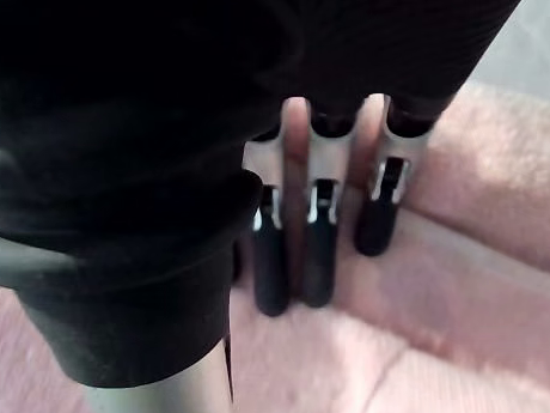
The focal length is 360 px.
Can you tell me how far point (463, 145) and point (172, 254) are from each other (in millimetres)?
141

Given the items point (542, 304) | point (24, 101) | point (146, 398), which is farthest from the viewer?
point (542, 304)

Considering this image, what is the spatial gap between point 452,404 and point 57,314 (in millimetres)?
163

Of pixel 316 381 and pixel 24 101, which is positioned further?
pixel 316 381

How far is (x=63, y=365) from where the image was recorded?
6.6 cm

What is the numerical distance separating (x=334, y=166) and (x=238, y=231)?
0.08 meters

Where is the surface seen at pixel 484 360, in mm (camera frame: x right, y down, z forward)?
(94, 69, 151)

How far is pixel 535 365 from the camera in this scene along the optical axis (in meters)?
0.15

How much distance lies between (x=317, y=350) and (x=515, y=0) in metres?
0.14

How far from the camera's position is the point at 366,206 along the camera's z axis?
14.7 centimetres

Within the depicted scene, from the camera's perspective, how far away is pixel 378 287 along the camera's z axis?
0.517ft

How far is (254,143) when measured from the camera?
14.2 centimetres

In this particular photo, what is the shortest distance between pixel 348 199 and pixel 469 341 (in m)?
0.08

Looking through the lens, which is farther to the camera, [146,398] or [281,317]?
[281,317]

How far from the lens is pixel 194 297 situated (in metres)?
0.07

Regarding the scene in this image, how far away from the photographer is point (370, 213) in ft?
0.48

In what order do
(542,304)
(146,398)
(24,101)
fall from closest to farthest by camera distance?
(24,101), (146,398), (542,304)

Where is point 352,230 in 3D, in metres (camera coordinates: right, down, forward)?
(0.034, 0.010, 0.156)

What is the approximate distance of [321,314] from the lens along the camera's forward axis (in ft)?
0.52

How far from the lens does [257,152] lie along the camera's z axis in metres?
0.14

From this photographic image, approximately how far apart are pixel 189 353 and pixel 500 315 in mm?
144

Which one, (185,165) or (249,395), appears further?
(249,395)

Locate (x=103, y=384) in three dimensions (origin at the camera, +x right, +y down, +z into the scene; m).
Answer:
(-0.031, 0.033, 0.066)
